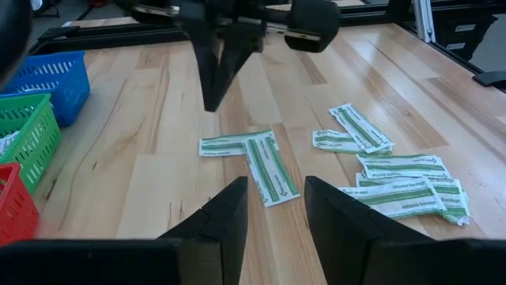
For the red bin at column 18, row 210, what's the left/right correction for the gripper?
19.8 cm left, more or less.
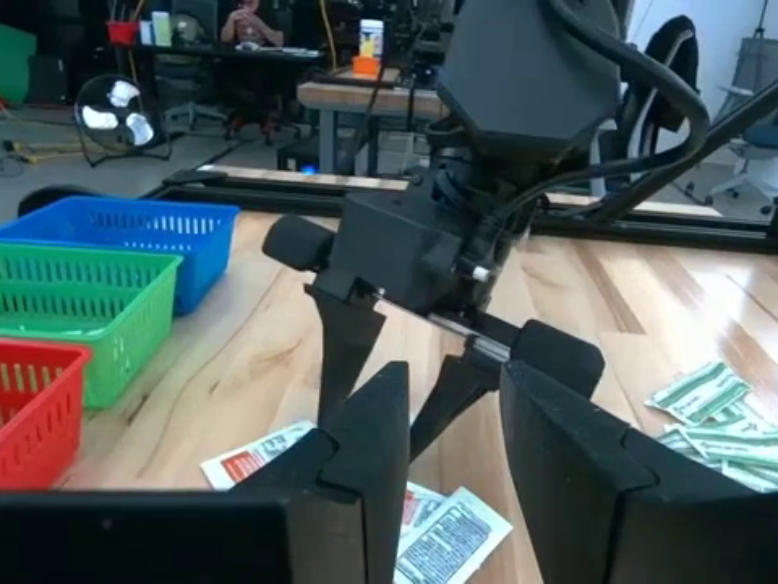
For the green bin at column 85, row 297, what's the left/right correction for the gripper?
24.3 cm left, more or less.
